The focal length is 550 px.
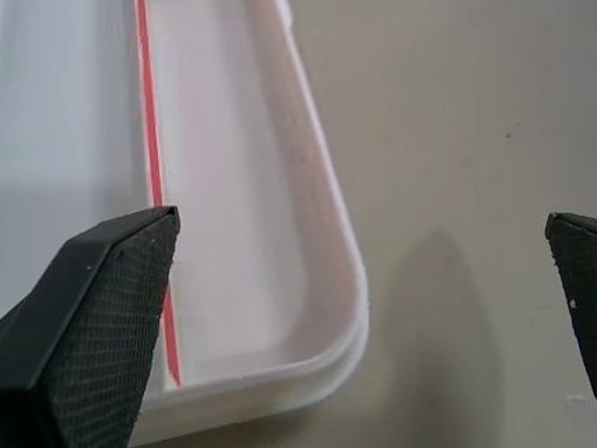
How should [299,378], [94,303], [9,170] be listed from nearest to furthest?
[94,303] → [299,378] → [9,170]

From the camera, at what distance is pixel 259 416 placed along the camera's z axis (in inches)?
3.99

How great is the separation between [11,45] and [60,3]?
23mm

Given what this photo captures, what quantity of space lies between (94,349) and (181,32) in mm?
128

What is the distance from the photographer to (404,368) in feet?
0.38

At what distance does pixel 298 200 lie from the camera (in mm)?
138

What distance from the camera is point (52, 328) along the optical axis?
6.3cm

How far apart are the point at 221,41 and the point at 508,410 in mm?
129

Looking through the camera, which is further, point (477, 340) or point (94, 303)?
point (477, 340)

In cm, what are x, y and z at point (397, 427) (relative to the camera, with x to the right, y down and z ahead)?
(2.0, 4.0, 10.9)

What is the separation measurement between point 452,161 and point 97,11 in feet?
0.41

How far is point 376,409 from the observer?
0.11 m

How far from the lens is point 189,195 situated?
141mm

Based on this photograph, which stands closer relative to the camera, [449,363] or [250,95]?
[449,363]

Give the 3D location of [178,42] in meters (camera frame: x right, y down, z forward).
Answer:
(-0.037, -0.056, 0.169)

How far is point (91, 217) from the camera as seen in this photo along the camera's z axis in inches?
5.41

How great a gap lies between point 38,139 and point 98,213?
3.2 cm

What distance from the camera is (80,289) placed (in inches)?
2.68

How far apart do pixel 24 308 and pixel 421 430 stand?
0.08 m

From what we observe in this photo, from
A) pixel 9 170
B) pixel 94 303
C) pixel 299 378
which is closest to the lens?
pixel 94 303

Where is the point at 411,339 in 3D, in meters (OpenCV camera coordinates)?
(0.024, 0.025, 0.117)

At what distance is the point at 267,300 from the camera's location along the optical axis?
0.413 feet

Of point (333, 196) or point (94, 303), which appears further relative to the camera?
point (333, 196)
